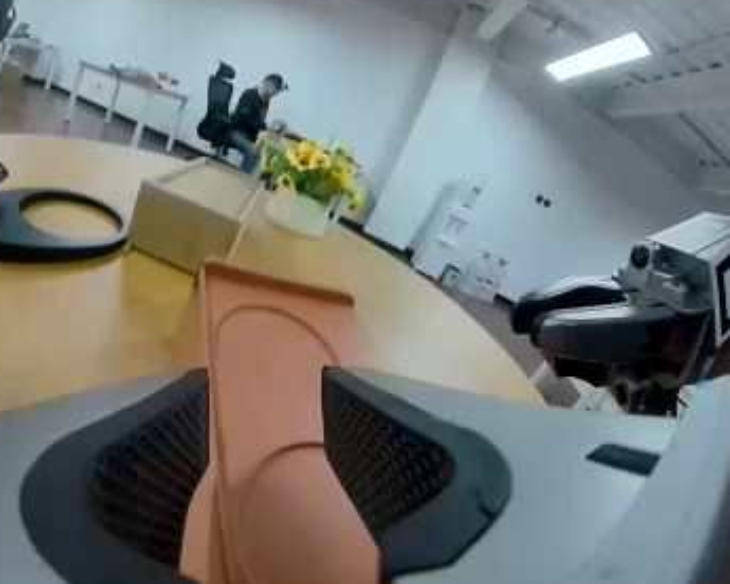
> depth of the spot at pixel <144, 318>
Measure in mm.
214 mm
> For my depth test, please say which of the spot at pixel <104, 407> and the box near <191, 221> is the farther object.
the box near <191, 221>
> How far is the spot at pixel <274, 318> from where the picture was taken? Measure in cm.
20.3 cm
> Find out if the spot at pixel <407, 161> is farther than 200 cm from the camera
yes
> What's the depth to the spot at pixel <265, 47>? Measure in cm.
304.6 cm
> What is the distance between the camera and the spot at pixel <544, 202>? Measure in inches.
163.9 in
